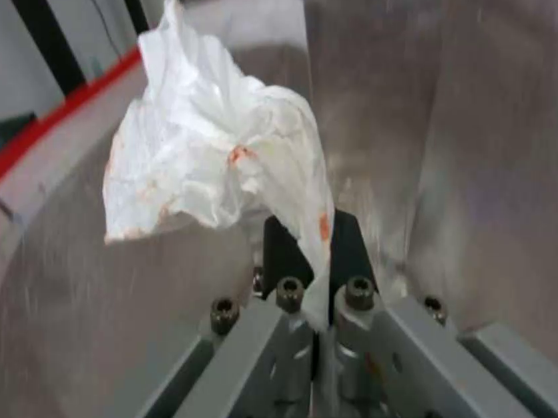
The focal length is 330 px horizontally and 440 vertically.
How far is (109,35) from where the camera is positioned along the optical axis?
104.2 centimetres

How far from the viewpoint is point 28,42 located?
0.698 meters

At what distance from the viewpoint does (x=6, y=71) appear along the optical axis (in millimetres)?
639

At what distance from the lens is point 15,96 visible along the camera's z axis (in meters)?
0.653

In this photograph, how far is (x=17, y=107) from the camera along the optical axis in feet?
2.162

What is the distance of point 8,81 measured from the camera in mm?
640

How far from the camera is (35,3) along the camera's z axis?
0.615 meters

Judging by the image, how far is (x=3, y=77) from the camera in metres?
0.630
